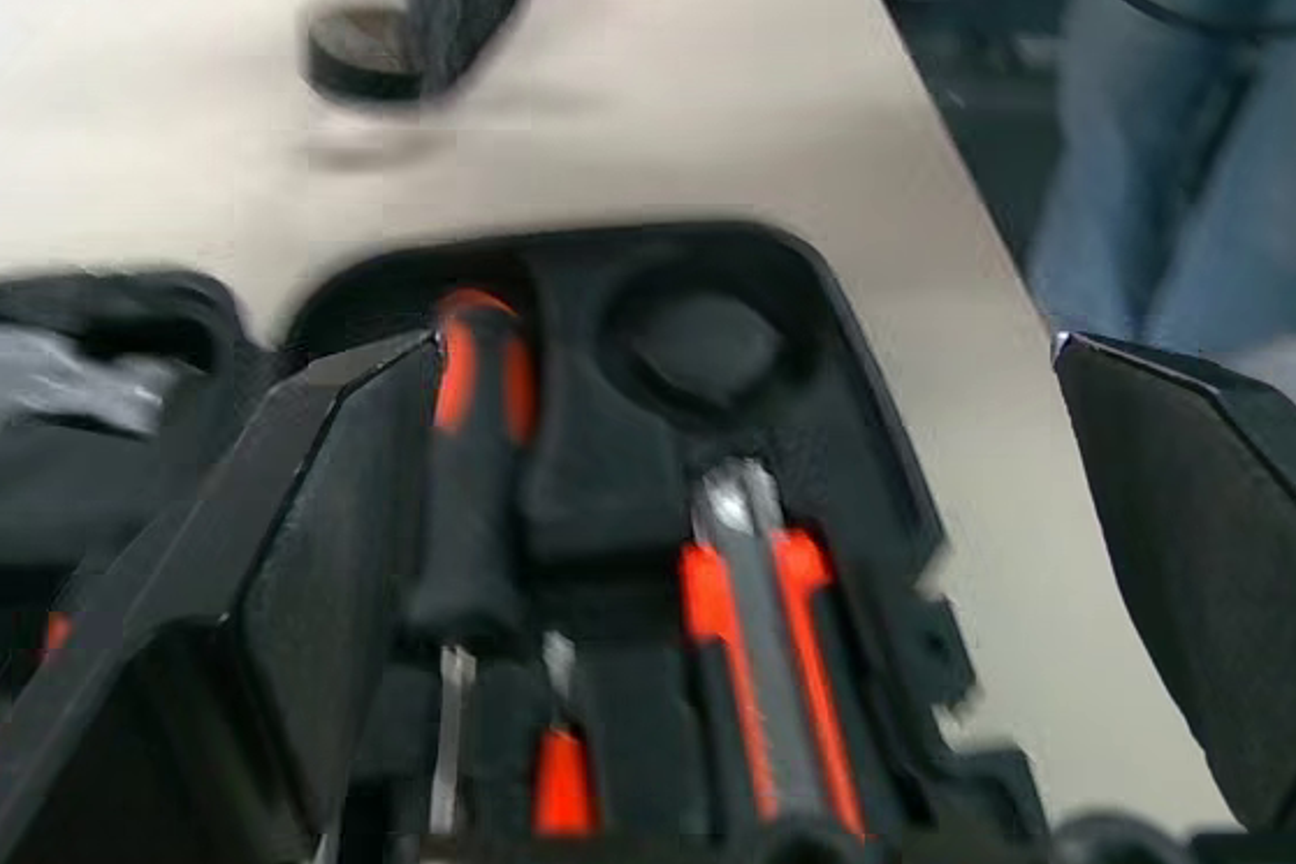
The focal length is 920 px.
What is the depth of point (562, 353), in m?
0.220
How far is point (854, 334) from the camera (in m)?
0.215
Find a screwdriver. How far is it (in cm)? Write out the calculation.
Pixel: (754, 570)
Edge pixels: (700, 660), (820, 645)
Size in pixels = sqrt((820 - 700)**2 + (660 - 645)**2) = 121 px
Physical size ~ 2.3 cm
Distance from the camera = focal length * physical size / size in pixels = 920 * 2.3 / 121 = 17.5 cm
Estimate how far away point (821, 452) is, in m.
0.201
